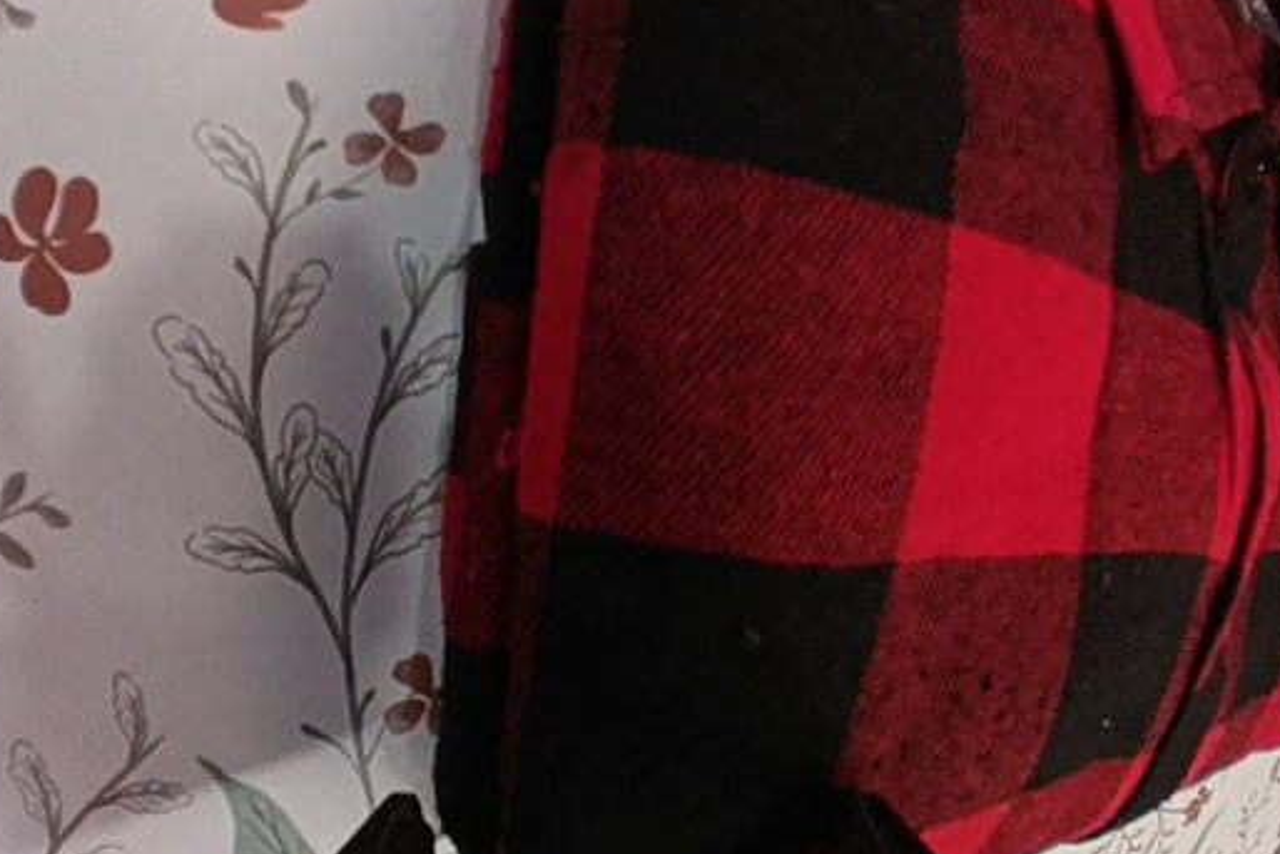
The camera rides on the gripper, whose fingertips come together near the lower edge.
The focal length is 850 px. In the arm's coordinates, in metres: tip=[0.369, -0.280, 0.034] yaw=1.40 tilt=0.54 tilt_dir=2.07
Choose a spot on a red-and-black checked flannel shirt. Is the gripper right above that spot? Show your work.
Red-and-black checked flannel shirt: at (902, 454)
Spot straight below the gripper: (635, 833)
Gap right in the image ≈ 0.027 m
Gap up in the image ≈ 0.046 m
Image right, in the arm's axes = (cos(yaw), sin(yaw)) = (cos(1.40), sin(1.40)) = (0.170, 0.985)
Image up, in the arm's axes = (-sin(yaw), cos(yaw)) = (-0.985, 0.170)
Move = gap right · image right + gap up · image up = 0.027 · (0.170, 0.985) + 0.046 · (-0.985, 0.170) = (-0.041, 0.034) m
Goal = tip + move = (0.369, -0.280) + (-0.041, 0.034) = (0.328, -0.246) m
Distance to move = √((-0.041)² + 0.034²) = 0.053 m
Lined up (within 0.02 m)? 0.053 ≥ 0.02, so no
